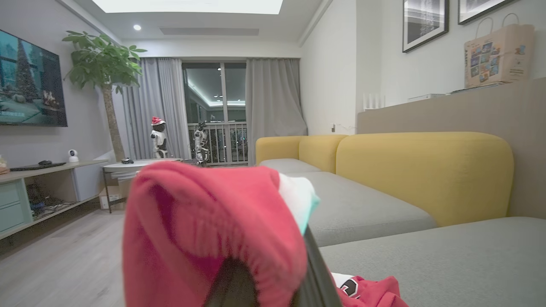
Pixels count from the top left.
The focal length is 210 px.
(1) Estimate the camera's range to the spot at 367,108. Use a full sentence.
Solution: Seen from the camera, the spot at 367,108 lies at a depth of 219 centimeters.
(2) How far off is the spot at 34,108 from whoever took this picture? Use a full sentence.
Solution: The camera's distance to the spot at 34,108 comes out to 177 centimeters.
(3) Is the spot at 58,59 less than 400 centimeters out from the lens?
Solution: yep
(4) Which one's nearer, the spot at 182,114 or the spot at 389,205? Use a full sentence.
Solution: Checking the spot at 182,114 against the spot at 389,205, the one with less depth is the spot at 389,205.
(5) So how far away from us is the spot at 122,123 in this picture? Use a full sentence.
Solution: The depth of the spot at 122,123 is 314 centimeters.
(6) What depth does the camera see the spot at 45,29 at? Use a full sentence.
Solution: Along the camera's viewing axis, the spot at 45,29 is 200 centimeters out.
(7) Calculate the distance from the spot at 182,114 to the spot at 389,205. Use a full sentence.
Solution: The direct distance between the spot at 182,114 and the spot at 389,205 works out to 358 centimeters.
